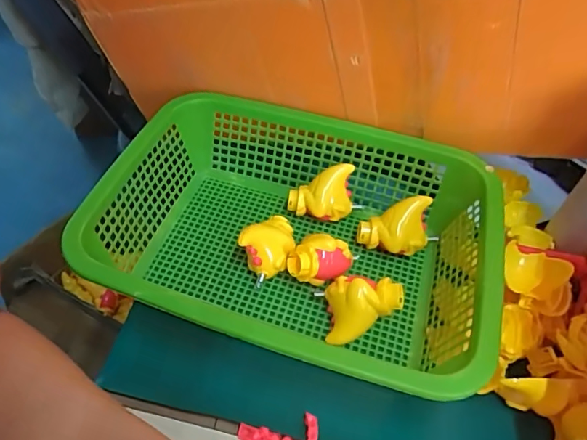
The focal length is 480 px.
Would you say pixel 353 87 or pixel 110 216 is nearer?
pixel 110 216

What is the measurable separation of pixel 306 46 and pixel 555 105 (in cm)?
22.7

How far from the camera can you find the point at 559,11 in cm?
37.5

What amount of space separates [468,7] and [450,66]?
0.074 meters

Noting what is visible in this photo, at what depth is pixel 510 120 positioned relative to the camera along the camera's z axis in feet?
1.563

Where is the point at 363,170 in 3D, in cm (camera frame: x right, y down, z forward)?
(7.5, -5.4, 53.0)

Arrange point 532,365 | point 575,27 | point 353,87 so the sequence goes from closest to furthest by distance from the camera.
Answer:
1. point 575,27
2. point 532,365
3. point 353,87

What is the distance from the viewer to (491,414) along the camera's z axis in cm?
42.1

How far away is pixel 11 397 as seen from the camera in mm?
295

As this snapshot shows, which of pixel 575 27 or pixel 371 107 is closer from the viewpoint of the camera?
pixel 575 27

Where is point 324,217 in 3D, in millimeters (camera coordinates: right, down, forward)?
(32, -3, 520)

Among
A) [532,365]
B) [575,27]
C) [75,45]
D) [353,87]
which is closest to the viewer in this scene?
[575,27]

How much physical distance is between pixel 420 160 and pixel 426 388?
0.806 ft

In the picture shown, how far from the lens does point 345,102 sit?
0.501m

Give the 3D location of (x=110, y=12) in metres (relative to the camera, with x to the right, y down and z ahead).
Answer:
(-0.187, -0.212, 0.481)

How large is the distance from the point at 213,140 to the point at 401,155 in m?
0.208

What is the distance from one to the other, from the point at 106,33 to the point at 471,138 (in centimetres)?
40.3

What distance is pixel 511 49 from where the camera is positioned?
414 millimetres

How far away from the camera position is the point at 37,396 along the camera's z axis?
29.6 centimetres

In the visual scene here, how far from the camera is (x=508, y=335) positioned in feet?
1.424

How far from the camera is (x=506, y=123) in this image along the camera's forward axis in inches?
18.97

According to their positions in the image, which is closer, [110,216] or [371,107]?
[110,216]

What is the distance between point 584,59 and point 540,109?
0.057 m
